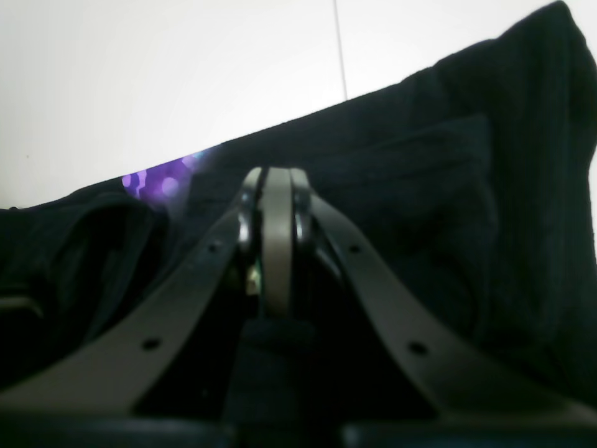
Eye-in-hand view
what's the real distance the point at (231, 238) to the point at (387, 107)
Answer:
about 130 mm
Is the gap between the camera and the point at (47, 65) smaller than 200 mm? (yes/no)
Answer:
no
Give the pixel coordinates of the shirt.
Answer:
(506, 205)
